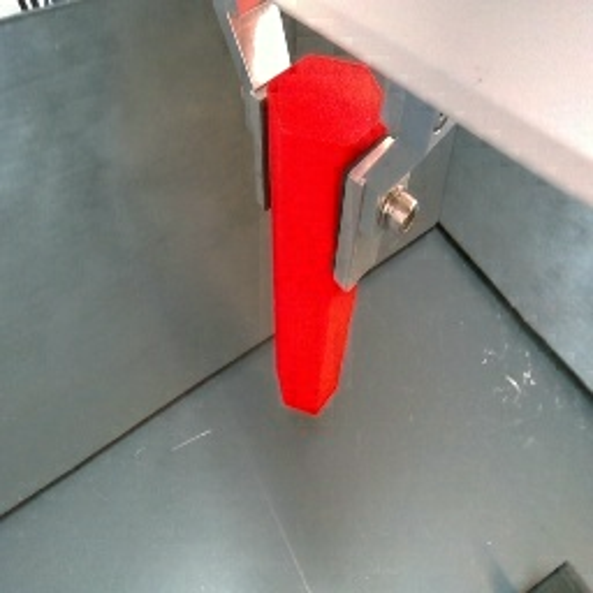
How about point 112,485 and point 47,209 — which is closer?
point 47,209

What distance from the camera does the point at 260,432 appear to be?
27.4 cm

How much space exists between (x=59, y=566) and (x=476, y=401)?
1.020ft

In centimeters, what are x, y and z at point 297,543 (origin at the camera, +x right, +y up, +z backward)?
(0.5, -12.2, -24.1)

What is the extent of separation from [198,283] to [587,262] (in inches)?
12.41

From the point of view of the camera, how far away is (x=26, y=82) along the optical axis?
21.5cm

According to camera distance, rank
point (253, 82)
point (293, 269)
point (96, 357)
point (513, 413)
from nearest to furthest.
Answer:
point (253, 82)
point (293, 269)
point (96, 357)
point (513, 413)

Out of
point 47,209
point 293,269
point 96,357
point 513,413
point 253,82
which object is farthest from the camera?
point 513,413

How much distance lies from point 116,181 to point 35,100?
55mm

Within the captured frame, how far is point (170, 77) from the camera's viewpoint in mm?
248

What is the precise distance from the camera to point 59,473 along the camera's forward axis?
248 mm

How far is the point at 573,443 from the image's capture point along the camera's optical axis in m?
0.278

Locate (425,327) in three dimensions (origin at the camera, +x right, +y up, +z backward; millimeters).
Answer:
(120, -19, -321)

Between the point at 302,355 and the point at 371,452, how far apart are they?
0.115 metres

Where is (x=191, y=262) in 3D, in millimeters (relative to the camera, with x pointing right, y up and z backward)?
(-73, 20, -269)

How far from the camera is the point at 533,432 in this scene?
281 mm

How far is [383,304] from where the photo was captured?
331 mm

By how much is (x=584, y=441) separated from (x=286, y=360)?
9.90 inches

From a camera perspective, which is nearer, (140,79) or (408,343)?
(140,79)

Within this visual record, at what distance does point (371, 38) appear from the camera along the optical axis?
7.5cm

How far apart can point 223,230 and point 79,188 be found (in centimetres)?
9.7

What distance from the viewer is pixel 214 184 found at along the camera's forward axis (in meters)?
0.270

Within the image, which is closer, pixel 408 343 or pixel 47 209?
pixel 47 209
